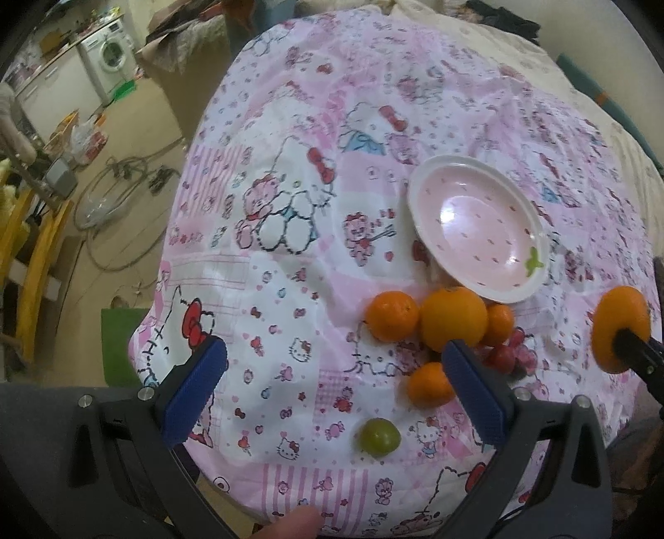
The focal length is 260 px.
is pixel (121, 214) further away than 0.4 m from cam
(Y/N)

Y

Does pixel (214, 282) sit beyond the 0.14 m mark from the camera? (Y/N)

Y

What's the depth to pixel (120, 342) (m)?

0.335 m

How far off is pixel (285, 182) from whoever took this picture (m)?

0.240 m

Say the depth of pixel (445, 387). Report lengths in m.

0.169 m

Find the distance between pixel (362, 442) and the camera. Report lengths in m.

0.161 m

